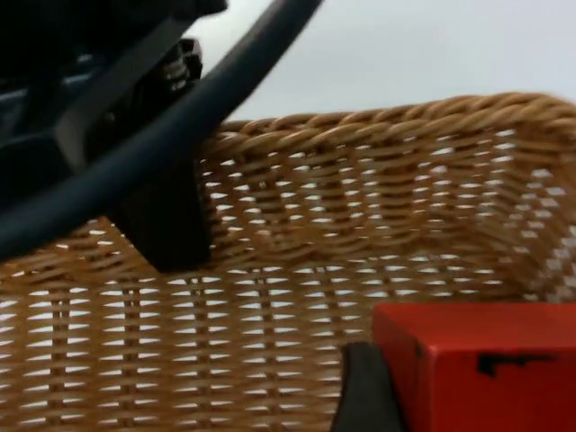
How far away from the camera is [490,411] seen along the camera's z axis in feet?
0.24

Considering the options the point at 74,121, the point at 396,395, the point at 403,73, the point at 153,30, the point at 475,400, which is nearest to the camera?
the point at 475,400

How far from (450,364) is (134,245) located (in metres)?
0.15

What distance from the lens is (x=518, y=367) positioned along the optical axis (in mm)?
74

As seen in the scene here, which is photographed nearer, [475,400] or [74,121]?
[475,400]

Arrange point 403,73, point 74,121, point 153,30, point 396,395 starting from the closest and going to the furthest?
point 396,395
point 74,121
point 153,30
point 403,73

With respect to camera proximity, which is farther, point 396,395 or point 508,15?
point 508,15

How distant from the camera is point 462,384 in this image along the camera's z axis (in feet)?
0.24

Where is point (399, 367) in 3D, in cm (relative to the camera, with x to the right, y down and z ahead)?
(1.9, 2.3, 9.3)

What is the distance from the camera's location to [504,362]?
75 millimetres

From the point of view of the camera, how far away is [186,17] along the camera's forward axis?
15.7 cm

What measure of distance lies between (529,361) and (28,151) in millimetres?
99

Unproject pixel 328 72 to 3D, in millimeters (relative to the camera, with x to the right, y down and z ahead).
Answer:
(37, -145, 501)

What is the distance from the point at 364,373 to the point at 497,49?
475 millimetres

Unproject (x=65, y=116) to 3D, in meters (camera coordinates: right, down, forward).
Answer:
(-0.049, -0.026, 0.122)

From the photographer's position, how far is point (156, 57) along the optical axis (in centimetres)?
15.5

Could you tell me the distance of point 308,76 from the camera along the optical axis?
1.637ft

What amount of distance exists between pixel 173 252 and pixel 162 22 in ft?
0.28

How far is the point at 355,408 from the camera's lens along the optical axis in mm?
89

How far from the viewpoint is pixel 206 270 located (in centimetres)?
26.0

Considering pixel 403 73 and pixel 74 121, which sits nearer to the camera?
pixel 74 121

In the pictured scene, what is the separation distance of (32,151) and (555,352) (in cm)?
10.2
